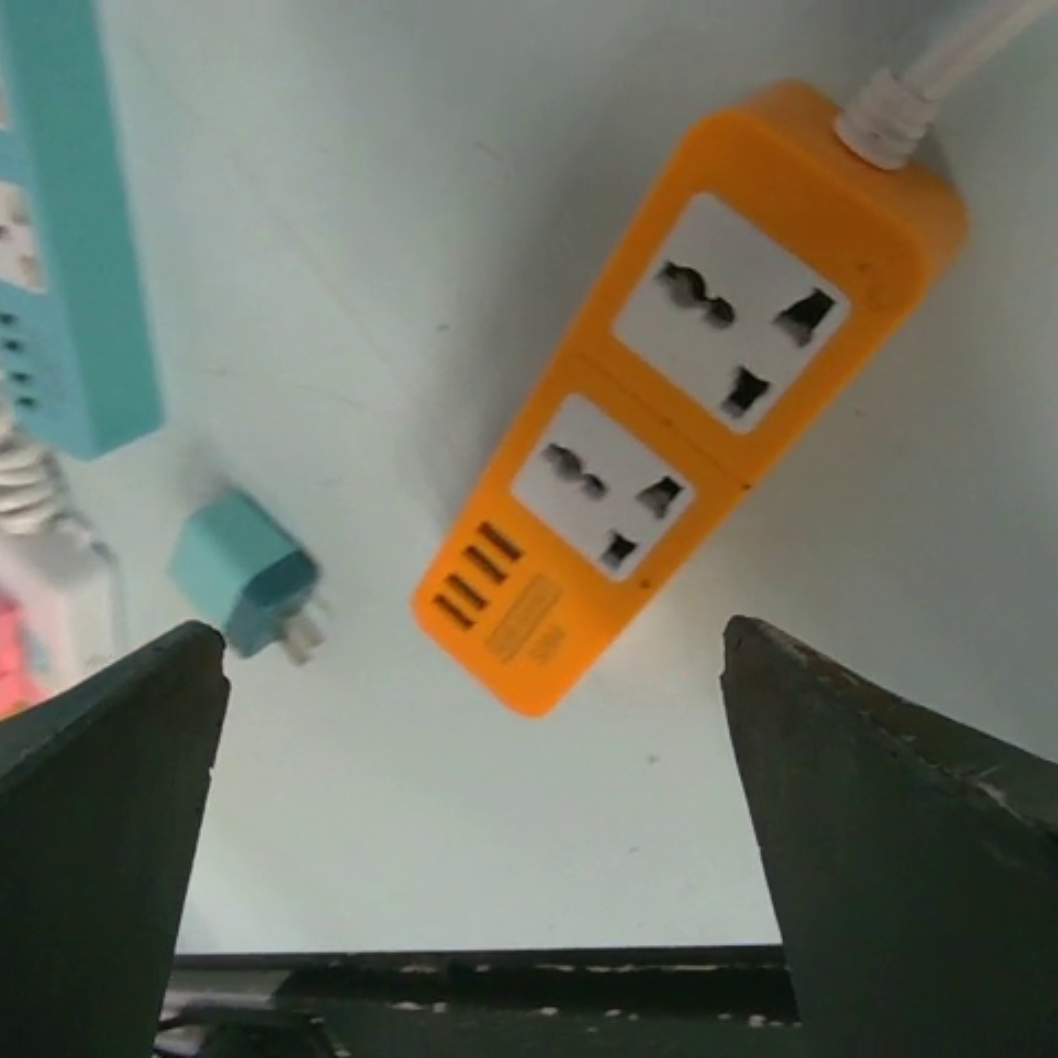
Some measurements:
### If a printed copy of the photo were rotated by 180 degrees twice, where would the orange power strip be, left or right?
right

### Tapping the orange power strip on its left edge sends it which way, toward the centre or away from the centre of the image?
away from the centre

